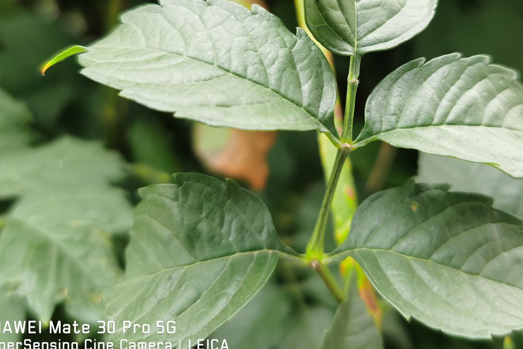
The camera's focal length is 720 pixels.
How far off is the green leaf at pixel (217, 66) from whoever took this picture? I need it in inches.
4.8
